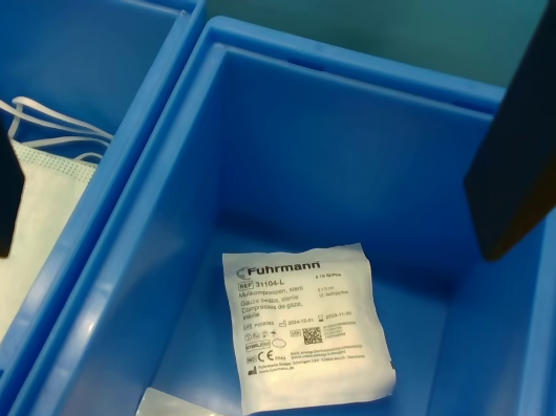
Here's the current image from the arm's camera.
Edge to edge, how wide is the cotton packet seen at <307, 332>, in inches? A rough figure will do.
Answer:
approx. 3 in
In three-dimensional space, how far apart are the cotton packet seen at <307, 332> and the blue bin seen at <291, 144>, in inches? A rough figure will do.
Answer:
approx. 4 in
